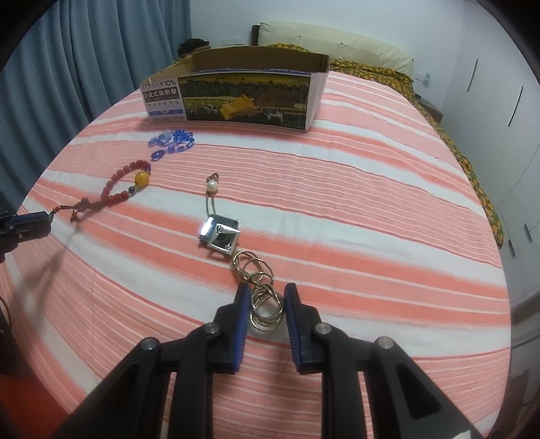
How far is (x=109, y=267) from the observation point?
0.474 feet

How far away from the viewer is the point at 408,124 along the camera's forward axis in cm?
30.8

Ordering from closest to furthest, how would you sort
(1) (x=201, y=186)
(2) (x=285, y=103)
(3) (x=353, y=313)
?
(3) (x=353, y=313)
(1) (x=201, y=186)
(2) (x=285, y=103)

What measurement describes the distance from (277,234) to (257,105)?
184 mm

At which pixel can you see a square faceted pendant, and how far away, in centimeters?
(219, 236), 15.3 centimeters

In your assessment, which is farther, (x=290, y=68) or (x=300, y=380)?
(x=290, y=68)

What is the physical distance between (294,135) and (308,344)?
9.69 inches

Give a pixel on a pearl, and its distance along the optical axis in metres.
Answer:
[212, 186], 0.191 metres

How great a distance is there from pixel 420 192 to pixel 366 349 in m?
0.217

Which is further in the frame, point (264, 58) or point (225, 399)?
point (264, 58)

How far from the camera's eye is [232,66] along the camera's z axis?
0.335m

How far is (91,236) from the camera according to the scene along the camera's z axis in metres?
0.162

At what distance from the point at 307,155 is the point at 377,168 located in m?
0.088

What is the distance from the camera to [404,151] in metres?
0.242

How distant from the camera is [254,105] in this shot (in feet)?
0.775

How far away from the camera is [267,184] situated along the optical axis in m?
0.196

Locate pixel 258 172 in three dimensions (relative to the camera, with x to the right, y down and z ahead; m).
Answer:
(-0.007, -0.062, 0.205)

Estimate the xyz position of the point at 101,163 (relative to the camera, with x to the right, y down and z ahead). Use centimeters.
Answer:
(-25.5, -10.8, 23.2)

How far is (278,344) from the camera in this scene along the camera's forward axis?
119mm
